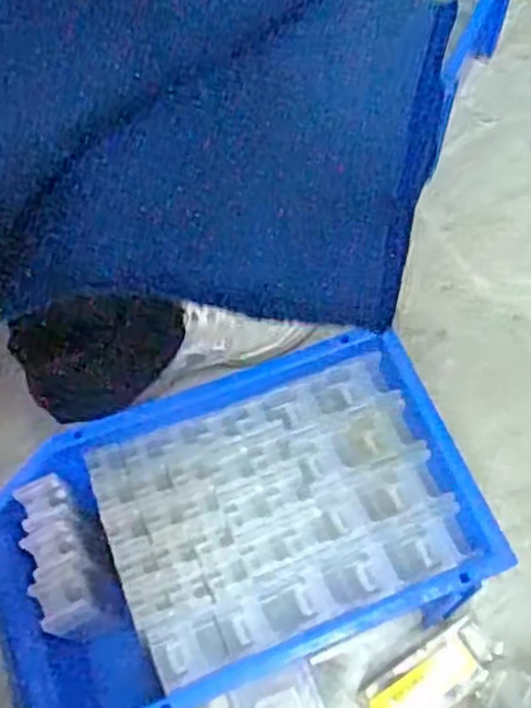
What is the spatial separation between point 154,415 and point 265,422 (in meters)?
0.08

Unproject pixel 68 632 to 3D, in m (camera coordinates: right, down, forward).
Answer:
(-0.138, 0.197, 0.566)

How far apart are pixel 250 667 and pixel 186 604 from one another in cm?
6.6

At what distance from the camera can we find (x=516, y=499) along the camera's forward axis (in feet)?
2.22

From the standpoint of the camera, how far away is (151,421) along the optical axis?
58.1 cm

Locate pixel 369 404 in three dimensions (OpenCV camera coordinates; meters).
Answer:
(0.079, 0.038, 0.591)

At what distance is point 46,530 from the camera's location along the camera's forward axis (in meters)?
0.56

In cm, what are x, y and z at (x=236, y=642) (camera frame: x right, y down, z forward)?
(-1.9, 19.3, 53.1)

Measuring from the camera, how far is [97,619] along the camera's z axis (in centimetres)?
56.7

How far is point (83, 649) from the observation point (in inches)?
22.52

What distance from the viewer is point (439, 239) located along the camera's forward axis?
2.619 ft

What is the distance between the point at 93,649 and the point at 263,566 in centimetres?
14.0

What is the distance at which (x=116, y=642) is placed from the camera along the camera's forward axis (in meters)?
0.57

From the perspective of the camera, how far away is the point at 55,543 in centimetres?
56.1

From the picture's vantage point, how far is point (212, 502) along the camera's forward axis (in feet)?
1.85
